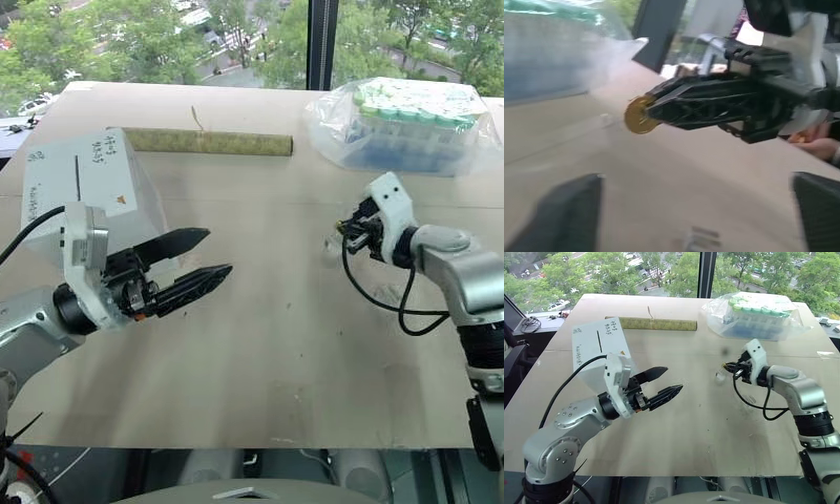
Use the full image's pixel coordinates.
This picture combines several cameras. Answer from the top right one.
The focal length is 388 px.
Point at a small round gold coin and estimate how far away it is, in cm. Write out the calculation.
Location: (639, 115)
Opposite edges: (635, 98), (645, 134)
Apparent size = √((645 − 635)² + (134 − 98)²) = 37 px
Real size ≈ 2.7 cm
Depth = focal length × real size / apparent size = 388 × 2.7 / 37 = 28.3 cm
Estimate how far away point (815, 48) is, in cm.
26.1
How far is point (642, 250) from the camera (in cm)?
31.9
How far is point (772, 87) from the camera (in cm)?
26.3
